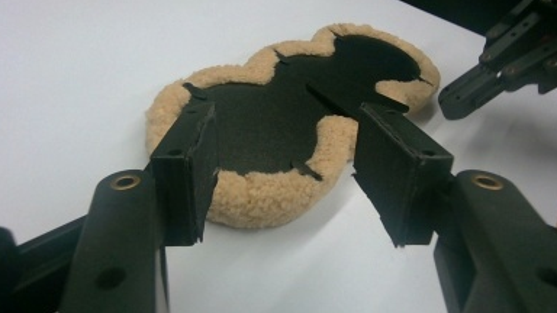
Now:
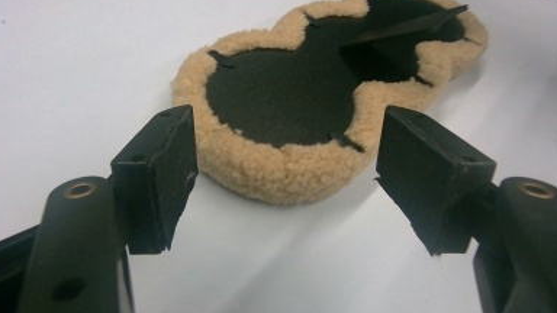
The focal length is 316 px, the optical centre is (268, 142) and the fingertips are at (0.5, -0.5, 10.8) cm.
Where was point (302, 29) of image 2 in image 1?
[272, 66]
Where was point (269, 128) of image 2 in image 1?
[236, 157]
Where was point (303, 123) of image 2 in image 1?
[268, 153]
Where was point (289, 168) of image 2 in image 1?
[251, 194]
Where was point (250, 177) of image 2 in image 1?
[215, 202]
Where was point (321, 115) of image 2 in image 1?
[285, 146]
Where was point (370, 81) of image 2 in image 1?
[331, 116]
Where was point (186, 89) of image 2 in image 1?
[159, 118]
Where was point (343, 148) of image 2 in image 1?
[302, 176]
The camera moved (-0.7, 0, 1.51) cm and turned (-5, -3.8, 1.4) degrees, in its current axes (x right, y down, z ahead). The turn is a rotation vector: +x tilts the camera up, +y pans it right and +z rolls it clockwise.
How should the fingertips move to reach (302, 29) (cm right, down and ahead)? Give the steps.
Same point in image 1: (272, 66)
Lens distortion: small
Without the rotation = (272, 66) rotated by (5, 3.8, -1.4) degrees = (291, 36)
Parallax in x = 291 - 302 = -11 px
Pixels from centre = 291 - 268 = 23 px
Depth = (focal length × move right - pixels from centre × move ahead) / parallax = (316 × (-0.7) - 23 × 1.51) / (-11) = (-221.2 - 34.73) / (-11) = -255.93 / (-11) = 23.3 cm
Right of the camera = (x - centre x) × depth / focal length = (302 - 268) × 23.3 / 316 = 2.5 cm
Down from the camera = (y - centre y) × depth / focal length = (29 - 142) × 23.3 / 316 = -8.3 cm
Offset = (right, down, depth) - fingertips = (2.5, -8.3, 23.3) - (0.5, -0.5, 10.8) = (2.0, -7.8, 12.5) cm
Between the fingers? no
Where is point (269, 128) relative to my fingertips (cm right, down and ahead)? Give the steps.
Same point in image 1: (236, 157)
Lens distortion: small, but there's too little parallax to triangulate reliably
Depth by eye ≈ 17.2 cm
Right of the camera = (x - centre x) × depth / focal length = (269 - 268) × 17.2 / 316 = 0.1 cm
Down from the camera = (y - centre y) × depth / focal length = (128 - 142) × 17.2 / 316 = -0.8 cm
Offset = (right, down, depth) - fingertips = (0.1, -0.8, 17.2) - (0.5, -0.5, 10.8) = (-0.4, -0.3, 6.4) cm
Between the fingers? no
